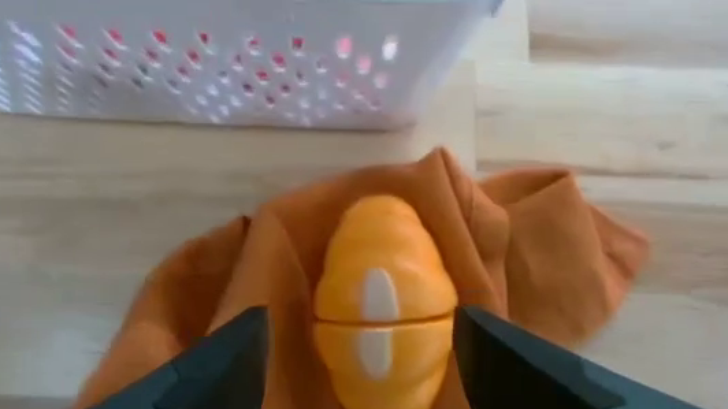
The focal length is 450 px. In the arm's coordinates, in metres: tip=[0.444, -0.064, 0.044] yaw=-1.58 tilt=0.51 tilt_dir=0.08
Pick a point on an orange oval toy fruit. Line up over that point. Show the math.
Orange oval toy fruit: pixel (385, 302)
Where the gripper would land: (366, 320)
Offset right in the picture ≈ 0.005 m
Offset up in the picture ≈ 0.004 m
Picture right, in the arm's axes = (cos(yaw), sin(yaw)) = (cos(-1.58), sin(-1.58)) = (-0.009, -1.000)
Picture up, in the arm's axes = (-sin(yaw), cos(yaw)) = (1.000, -0.009)
Move = offset right × picture right + offset up × picture up = 0.005 × (-0.009, -1.000) + 0.004 × (1.000, -0.009) = (0.004, -0.005) m
Target = tip + move = (0.444, -0.064) + (0.004, -0.005) = (0.448, -0.069) m
Distance to move = √(0.004² + (-0.005)²) = 0.006 m
Already lined up (within 0.02 m)? 0.006 < 0.02, so yes
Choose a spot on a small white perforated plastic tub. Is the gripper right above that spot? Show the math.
Small white perforated plastic tub: pixel (323, 63)
Where the gripper would land: (366, 320)
Offset right in the picture ≈ -0.011 m
Offset up in the picture ≈ 0.066 m
Picture right, in the arm's axes = (cos(yaw), sin(yaw)) = (cos(-1.58), sin(-1.58)) = (-0.009, -1.000)
Picture up, in the arm's axes = (-sin(yaw), cos(yaw)) = (1.000, -0.009)
Move = offset right × picture right + offset up × picture up = -0.011 × (-0.009, -1.000) + 0.066 × (1.000, -0.009) = (0.066, 0.010) m
Target = tip + move = (0.444, -0.064) + (0.066, 0.010) = (0.510, -0.054) m
Distance to move = √(0.066² + 0.010²) = 0.067 m
Lined up (within 0.02 m)? 0.067 ≥ 0.02, so no
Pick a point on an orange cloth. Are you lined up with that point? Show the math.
Orange cloth: pixel (542, 260)
Where the gripper would land: (366, 320)
Offset right in the picture ≈ 0.060 m
Offset up in the picture ≈ 0.019 m
Picture right, in the arm's axes = (cos(yaw), sin(yaw)) = (cos(-1.58), sin(-1.58)) = (-0.009, -1.000)
Picture up, in the arm's axes = (-sin(yaw), cos(yaw)) = (1.000, -0.009)
Move = offset right × picture right + offset up × picture up = 0.060 × (-0.009, -1.000) + 0.019 × (1.000, -0.009) = (0.018, -0.060) m
Target = tip + move = (0.444, -0.064) + (0.018, -0.060) = (0.462, -0.124) m
Distance to move = √(0.018² + (-0.060)²) = 0.063 m
Lined up (within 0.02 m)? 0.063 ≥ 0.02, so no
